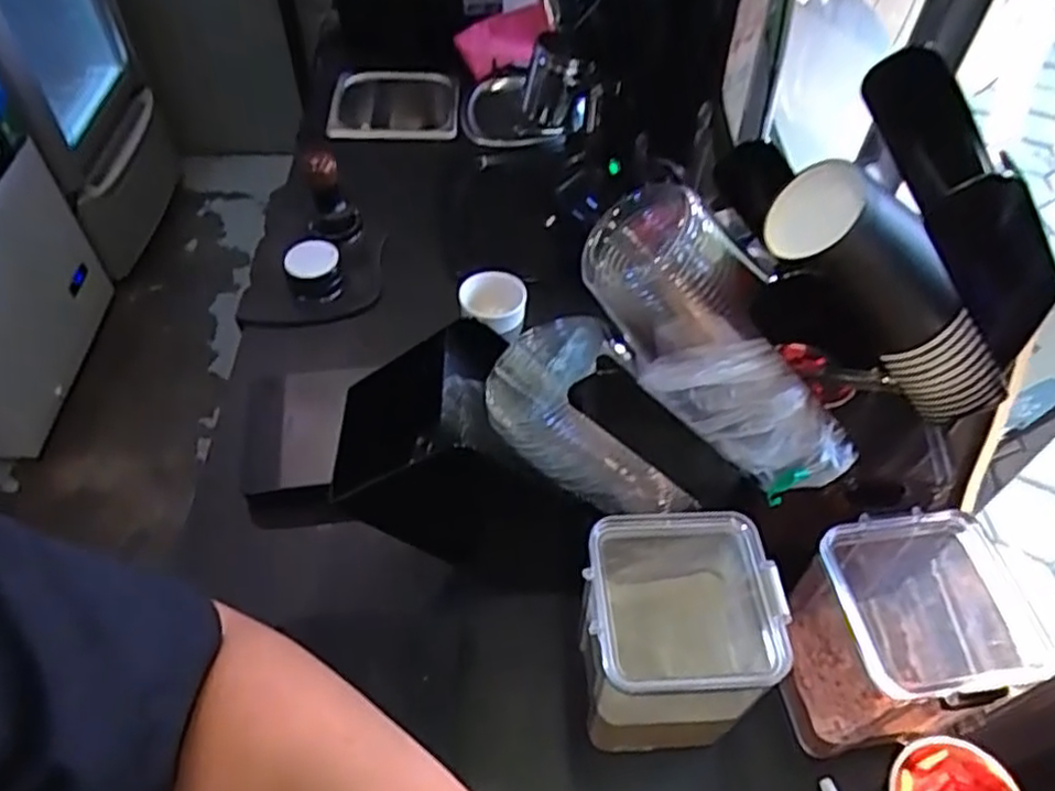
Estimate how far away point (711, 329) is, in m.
0.376
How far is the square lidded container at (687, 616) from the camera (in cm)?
50.5
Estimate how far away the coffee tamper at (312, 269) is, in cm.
80.7
